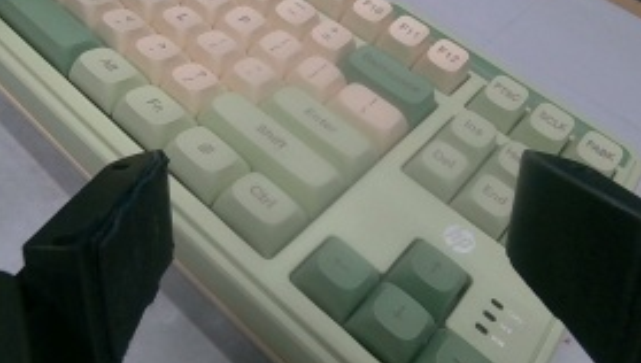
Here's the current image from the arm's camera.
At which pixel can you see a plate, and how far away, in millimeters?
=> No plate in view, so I can't say.
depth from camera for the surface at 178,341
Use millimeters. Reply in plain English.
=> Along the camera's viewing axis, the surface at 178,341 is 139 millimetres out.
